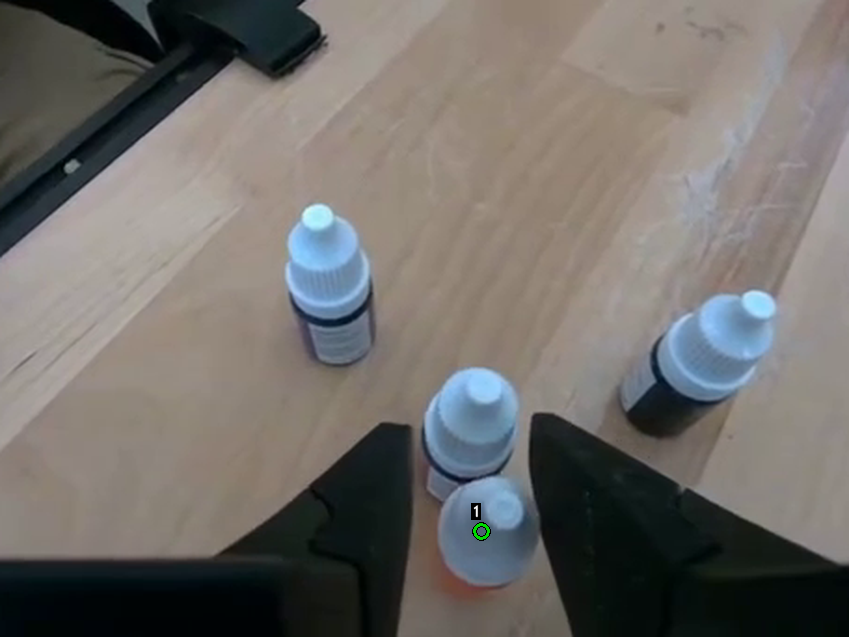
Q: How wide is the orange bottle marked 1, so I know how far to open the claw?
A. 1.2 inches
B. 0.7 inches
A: B
